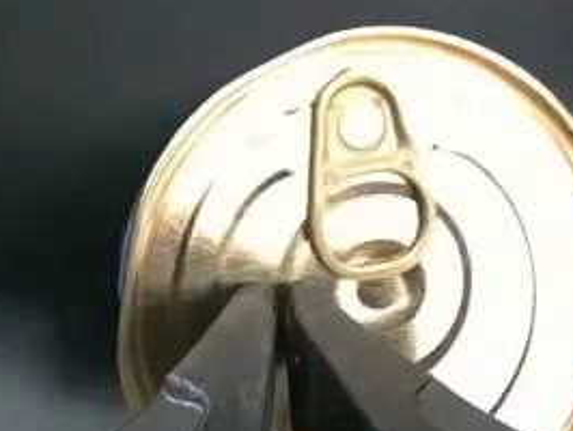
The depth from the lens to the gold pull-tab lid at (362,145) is 11 centimetres.
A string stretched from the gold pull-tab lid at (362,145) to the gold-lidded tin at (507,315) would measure 4 centimetres.
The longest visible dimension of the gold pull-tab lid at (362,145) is 3 centimetres.
